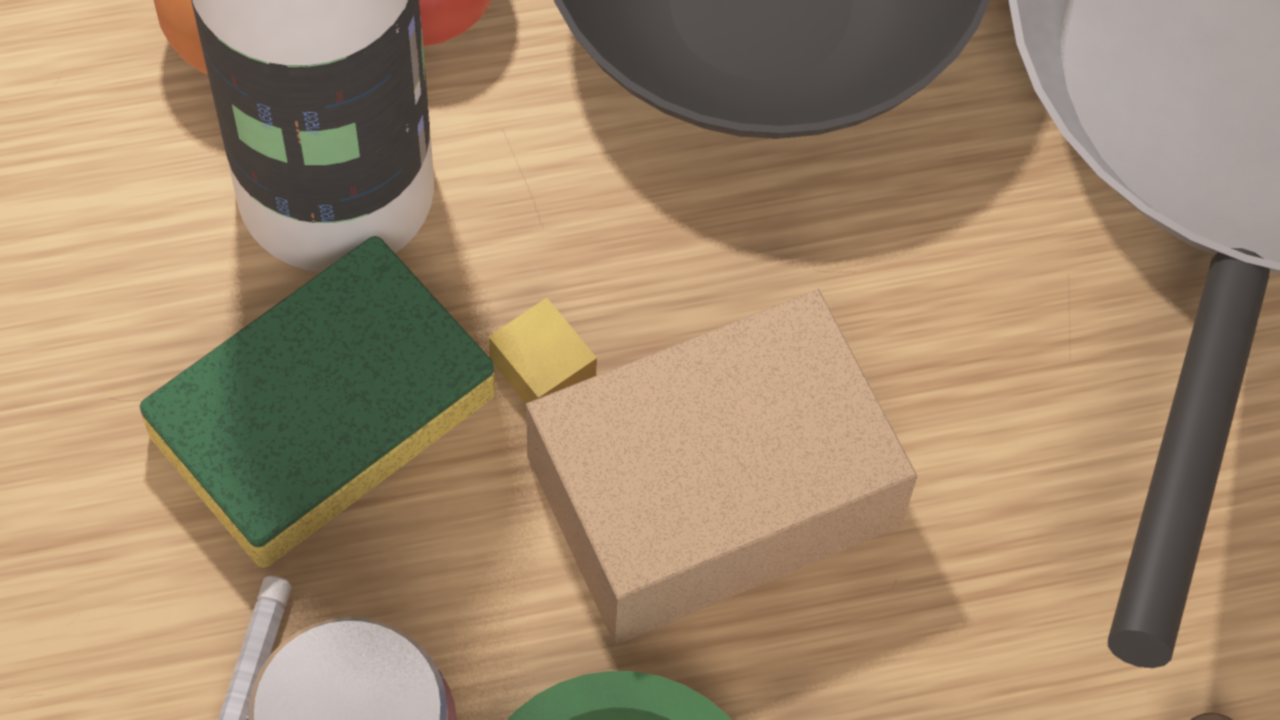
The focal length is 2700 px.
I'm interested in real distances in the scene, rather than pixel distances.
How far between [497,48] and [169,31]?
0.130 meters

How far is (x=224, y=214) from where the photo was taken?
102.8 centimetres

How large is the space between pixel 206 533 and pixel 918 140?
1.028ft

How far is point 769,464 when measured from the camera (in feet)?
3.075

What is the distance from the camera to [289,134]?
0.925 meters

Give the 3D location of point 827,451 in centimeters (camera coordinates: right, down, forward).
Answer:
(6.5, 3.2, 94.0)

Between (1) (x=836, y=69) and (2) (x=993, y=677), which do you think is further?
(1) (x=836, y=69)

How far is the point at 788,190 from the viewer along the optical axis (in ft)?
3.410

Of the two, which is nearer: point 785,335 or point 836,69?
point 785,335

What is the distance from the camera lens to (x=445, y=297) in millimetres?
1016

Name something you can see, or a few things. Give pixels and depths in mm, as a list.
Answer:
- sponge (319,400): 967 mm
- block (541,353): 985 mm

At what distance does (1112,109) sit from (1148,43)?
0.035 meters

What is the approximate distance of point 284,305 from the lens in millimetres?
983

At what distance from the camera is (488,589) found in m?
0.967

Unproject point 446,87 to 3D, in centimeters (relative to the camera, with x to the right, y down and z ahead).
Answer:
(-7.6, -10.7, 105.5)

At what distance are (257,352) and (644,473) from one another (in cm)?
15.1

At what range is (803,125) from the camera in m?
0.991

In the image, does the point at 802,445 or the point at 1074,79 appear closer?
the point at 802,445
